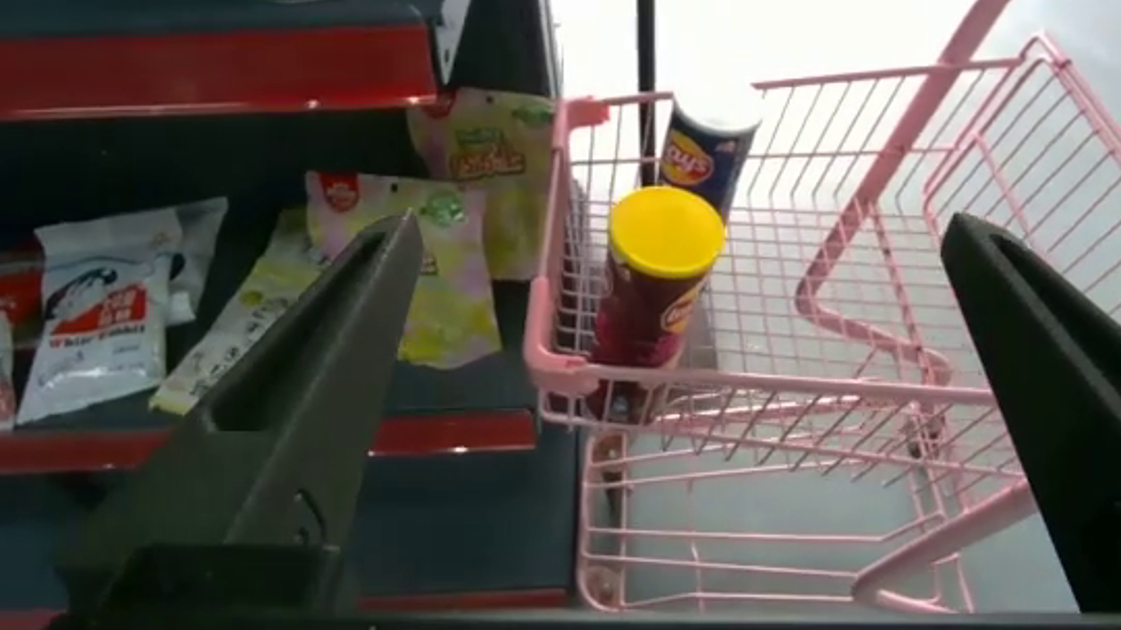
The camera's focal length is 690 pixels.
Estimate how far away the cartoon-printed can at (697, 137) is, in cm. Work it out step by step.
Actual size ≈ 5.8 cm
Edges: (671, 128), (745, 154)
Size in the image = √((745 - 671)² + (154 - 128)²) = 78 px
Distance from the camera = focal length · actual size / size in the image = 690 · 5.8 / 78 = 51.3 cm
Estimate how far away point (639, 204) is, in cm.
41.3
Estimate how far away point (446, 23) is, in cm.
36.7
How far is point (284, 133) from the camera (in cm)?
76.1
